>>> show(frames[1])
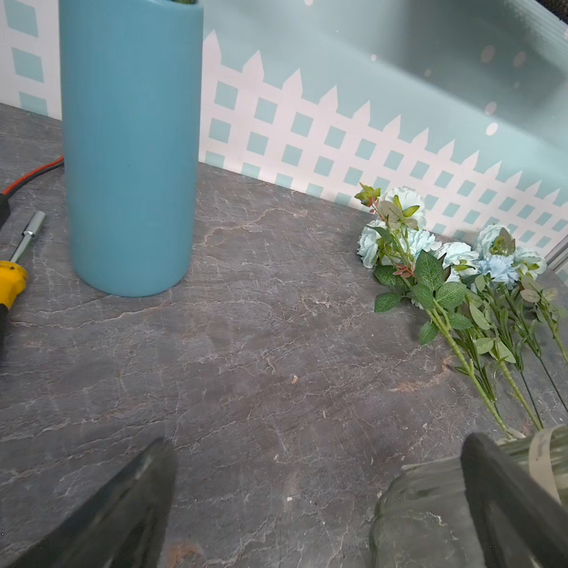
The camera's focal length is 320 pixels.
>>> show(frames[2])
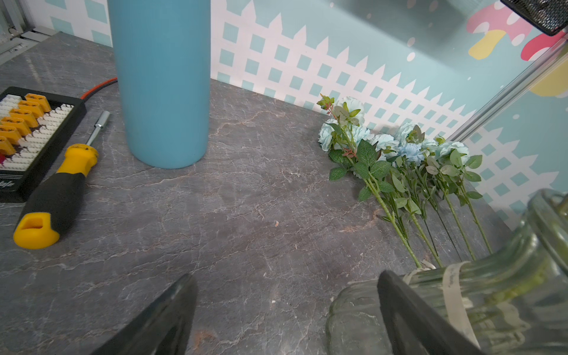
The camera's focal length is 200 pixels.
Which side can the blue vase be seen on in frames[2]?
left
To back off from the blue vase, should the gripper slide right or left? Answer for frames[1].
right
